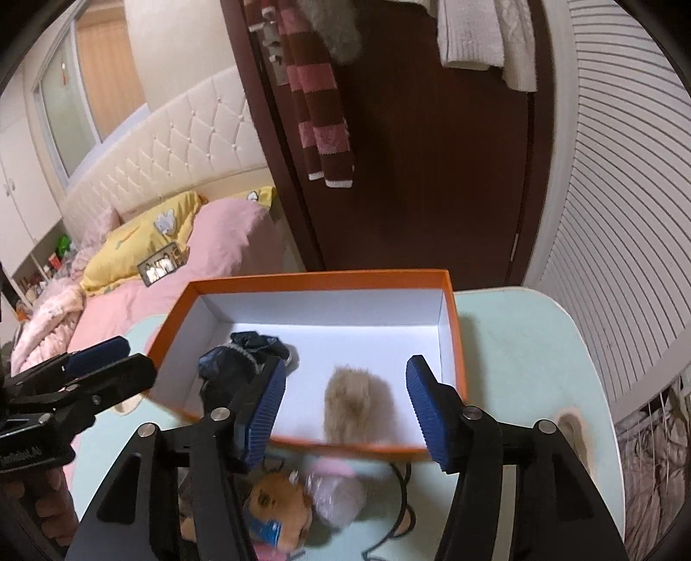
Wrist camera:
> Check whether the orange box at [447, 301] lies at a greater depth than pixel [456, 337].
Yes
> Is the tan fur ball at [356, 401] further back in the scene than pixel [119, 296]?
No
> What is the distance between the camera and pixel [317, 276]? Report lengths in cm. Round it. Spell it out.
Twenty-one centimetres
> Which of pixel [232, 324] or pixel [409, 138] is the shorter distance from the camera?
Pixel [232, 324]
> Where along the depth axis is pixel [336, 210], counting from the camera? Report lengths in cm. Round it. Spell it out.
Seventy-nine centimetres
